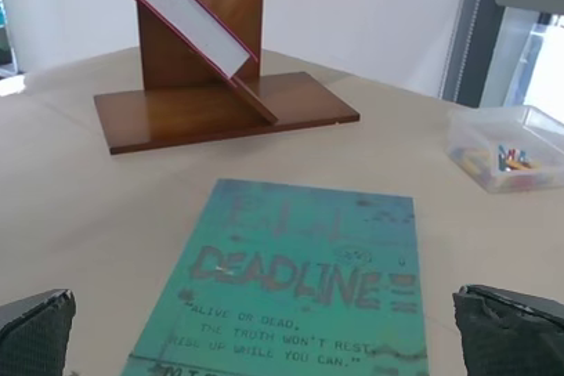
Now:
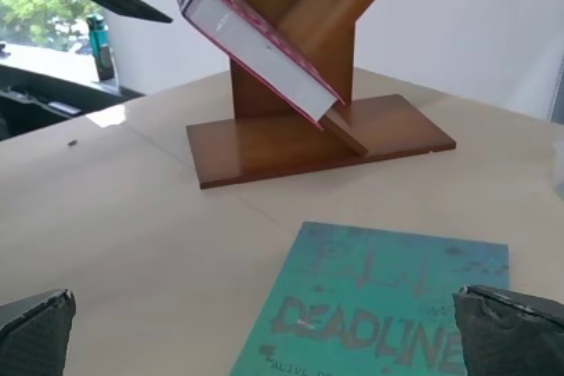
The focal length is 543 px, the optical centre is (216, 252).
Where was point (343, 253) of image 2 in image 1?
[258, 205]
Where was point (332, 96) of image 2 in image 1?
[245, 52]
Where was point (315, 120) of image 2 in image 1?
[228, 76]
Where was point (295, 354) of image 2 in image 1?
[215, 297]
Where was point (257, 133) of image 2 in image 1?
[167, 103]
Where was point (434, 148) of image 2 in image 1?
[340, 119]
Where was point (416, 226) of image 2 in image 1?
[326, 186]
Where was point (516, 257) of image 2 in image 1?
[420, 208]
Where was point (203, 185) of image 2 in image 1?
[113, 151]
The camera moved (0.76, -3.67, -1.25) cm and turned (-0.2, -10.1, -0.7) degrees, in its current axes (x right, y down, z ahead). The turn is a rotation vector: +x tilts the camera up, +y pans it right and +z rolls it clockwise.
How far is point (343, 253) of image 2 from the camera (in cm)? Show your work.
Same point in image 1: (258, 205)
Lens distortion: small
Corrected for the turn = (258, 205) rotated by (0.2, 10.1, 0.7) degrees = (357, 203)
Parallax in y = 203 - 253 = -50 px
Pixels from centre = 203 - 252 = -49 px
Depth = (focal length × move down - pixels from centre × move ahead) / parallax = (543 × (-3.67) - (-49) × (-1.25)) / (-50) = (-1992.81 - 61.25) / (-50) = -2054.06 / (-50) = 41.1 cm
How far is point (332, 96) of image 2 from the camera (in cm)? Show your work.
Same point in image 1: (245, 52)
Lens distortion: small
Corrected for the turn = (245, 52) rotated by (0.2, 10.1, 0.7) degrees = (346, 46)
Parallax in y = 46 - 96 = -50 px
Pixels from centre = 46 - 252 = -206 px
Depth = (focal length × move down - pixels from centre × move ahead) / parallax = (543 × (-3.67) - (-206) × (-1.25)) / (-50) = (-1992.81 - 257.5) / (-50) = -2250.31 / (-50) = 45.0 cm
